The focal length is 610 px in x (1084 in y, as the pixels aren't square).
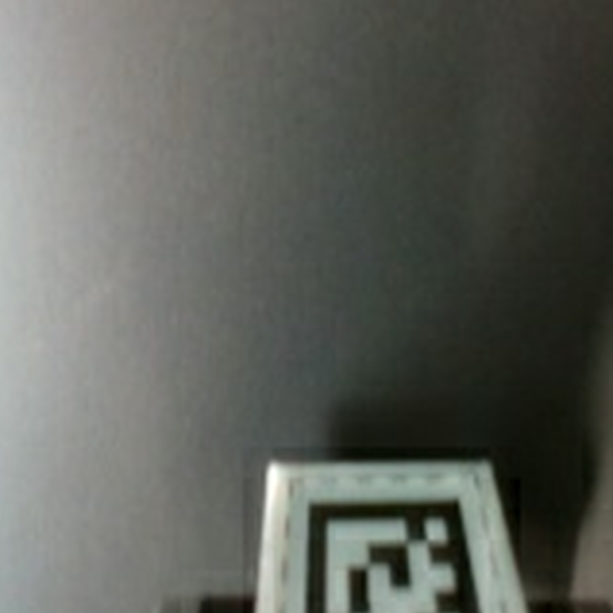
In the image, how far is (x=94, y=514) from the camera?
0.331 feet

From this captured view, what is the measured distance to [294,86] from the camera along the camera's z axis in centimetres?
7.8

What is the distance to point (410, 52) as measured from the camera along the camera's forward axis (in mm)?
74

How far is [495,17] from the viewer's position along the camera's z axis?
71mm

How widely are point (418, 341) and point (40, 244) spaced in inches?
2.16

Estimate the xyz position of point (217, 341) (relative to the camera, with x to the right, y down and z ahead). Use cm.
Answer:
(-1.3, 0.3, 8.9)

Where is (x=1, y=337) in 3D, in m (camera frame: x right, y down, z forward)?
(-0.046, 0.003, 0.096)

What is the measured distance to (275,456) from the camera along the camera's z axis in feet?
0.301

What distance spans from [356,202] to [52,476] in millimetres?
57

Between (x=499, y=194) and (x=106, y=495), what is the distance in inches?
2.60

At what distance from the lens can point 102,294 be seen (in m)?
0.091

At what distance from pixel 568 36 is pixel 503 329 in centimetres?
2.2

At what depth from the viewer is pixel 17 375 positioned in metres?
0.097

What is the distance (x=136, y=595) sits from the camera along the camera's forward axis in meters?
0.103

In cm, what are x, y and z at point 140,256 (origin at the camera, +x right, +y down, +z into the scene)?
(-2.3, -0.4, 8.8)

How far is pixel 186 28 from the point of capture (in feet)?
0.260

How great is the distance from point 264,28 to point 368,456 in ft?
0.122
